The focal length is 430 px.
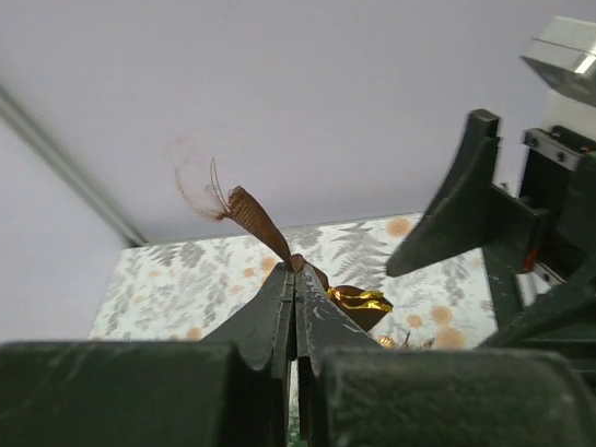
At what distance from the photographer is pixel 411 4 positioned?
0.502 m

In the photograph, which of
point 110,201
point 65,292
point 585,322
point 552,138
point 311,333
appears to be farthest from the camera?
point 110,201

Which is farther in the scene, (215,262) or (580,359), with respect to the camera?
(215,262)

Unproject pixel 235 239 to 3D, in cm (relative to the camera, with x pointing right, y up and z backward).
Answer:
(-12.1, -3.2, -83.4)

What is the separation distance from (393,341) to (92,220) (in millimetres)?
616

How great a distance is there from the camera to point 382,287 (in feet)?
2.216

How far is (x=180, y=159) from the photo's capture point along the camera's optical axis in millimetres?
741

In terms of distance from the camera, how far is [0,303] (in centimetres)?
64.1

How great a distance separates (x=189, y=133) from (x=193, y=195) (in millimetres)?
151

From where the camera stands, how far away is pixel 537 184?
0.262m

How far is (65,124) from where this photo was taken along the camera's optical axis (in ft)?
2.294

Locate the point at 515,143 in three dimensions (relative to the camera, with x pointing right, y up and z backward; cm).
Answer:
(33.7, 12.4, -65.4)

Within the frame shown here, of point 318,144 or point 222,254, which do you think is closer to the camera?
point 318,144

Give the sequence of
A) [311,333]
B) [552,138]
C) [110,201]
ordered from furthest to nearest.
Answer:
[110,201] > [552,138] > [311,333]

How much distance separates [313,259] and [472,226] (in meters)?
0.468

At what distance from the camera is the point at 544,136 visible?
24.4 cm

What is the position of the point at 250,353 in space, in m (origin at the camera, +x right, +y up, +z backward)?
(-0.008, -0.022, -0.073)

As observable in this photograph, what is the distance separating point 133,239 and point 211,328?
32.0 centimetres

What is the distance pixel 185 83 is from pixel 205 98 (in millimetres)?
35

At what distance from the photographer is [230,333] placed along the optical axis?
8.5 cm

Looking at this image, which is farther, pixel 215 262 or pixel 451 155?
pixel 215 262

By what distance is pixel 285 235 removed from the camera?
80.5cm

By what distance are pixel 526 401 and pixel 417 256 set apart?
0.273 m
